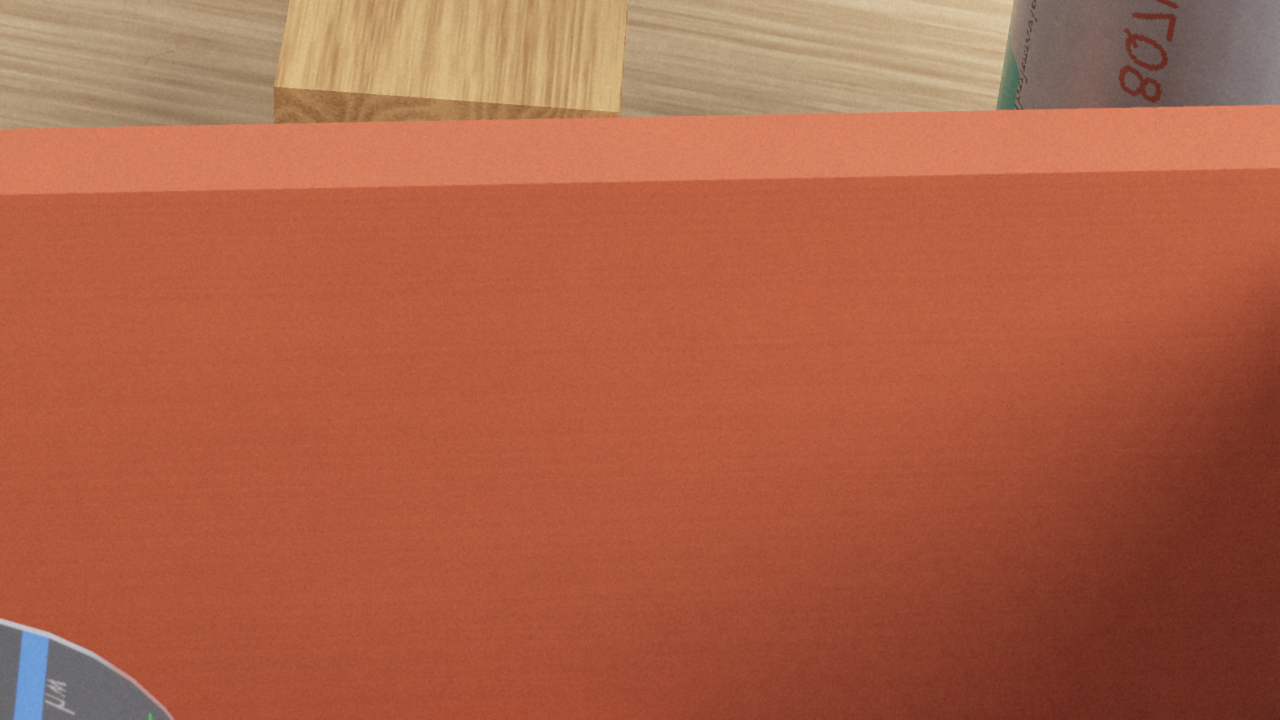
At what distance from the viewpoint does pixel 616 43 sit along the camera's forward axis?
59.3 centimetres

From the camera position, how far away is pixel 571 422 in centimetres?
50.0

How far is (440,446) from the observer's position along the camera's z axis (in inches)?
19.71

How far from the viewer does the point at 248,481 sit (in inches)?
19.75

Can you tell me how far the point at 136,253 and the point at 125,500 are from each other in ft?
0.153

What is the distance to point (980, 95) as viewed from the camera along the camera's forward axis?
679mm

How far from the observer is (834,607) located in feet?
1.746

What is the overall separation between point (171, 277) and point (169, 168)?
0.016m

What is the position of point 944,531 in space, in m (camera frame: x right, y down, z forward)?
(0.045, 0.025, 0.523)

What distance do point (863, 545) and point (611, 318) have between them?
6.1 centimetres

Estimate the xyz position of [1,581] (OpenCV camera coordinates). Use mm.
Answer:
(-91, 32, 511)

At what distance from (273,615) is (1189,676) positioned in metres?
0.142

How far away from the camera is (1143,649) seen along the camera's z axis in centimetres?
54.6

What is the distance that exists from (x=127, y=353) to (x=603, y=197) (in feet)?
0.225

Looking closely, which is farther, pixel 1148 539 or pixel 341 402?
pixel 1148 539

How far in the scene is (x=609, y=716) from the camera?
1.786 ft

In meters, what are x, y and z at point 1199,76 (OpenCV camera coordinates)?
(0.085, -0.043, 0.541)

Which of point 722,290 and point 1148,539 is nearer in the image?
point 722,290

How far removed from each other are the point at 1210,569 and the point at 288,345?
0.479 ft

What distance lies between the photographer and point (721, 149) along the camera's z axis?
1.562 feet
